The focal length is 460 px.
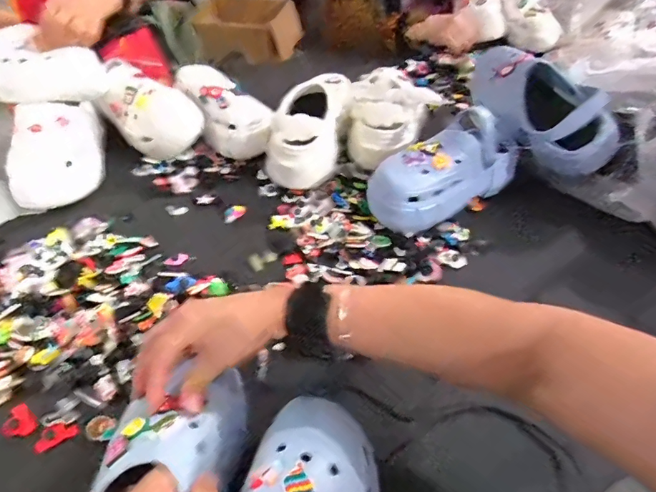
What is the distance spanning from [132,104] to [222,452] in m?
0.58

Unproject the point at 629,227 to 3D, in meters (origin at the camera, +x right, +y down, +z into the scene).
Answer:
(0.433, -0.026, 0.663)

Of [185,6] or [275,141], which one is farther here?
[185,6]

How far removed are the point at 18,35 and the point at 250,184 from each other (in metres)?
0.39

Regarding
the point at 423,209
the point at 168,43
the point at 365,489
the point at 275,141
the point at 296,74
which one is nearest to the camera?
the point at 365,489

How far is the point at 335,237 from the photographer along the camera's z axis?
0.65 meters

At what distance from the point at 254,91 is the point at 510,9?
89.3cm

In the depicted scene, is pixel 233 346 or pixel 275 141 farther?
pixel 275 141

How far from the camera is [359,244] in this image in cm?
64.0

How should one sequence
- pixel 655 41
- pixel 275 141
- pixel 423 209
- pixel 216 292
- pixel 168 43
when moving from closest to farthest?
1. pixel 216 292
2. pixel 423 209
3. pixel 275 141
4. pixel 655 41
5. pixel 168 43

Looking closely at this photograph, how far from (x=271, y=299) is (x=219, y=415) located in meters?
0.11

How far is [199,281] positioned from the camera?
0.57 m

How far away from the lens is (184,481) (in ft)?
1.14

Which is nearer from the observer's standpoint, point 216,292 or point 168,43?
point 216,292

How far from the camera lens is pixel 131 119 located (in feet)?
2.43

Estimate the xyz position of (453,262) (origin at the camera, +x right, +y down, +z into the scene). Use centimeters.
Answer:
(16.8, 2.2, 62.0)

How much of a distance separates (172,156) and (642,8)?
108.0cm

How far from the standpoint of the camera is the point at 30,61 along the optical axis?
2.207 ft

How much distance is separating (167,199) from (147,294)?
18.8cm

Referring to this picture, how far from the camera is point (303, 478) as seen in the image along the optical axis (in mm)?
342

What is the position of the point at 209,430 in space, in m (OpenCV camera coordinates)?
(-0.097, 0.151, 0.377)

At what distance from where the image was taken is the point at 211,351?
1.272ft

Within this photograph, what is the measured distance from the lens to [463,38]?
1163 millimetres
